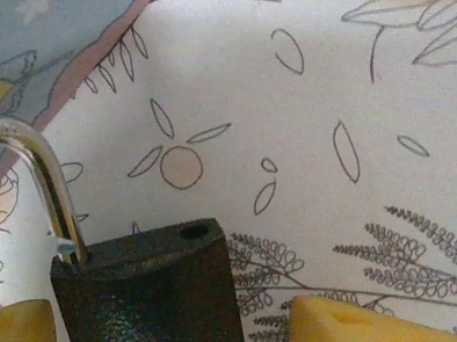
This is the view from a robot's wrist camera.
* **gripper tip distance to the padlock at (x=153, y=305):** 1.3 cm
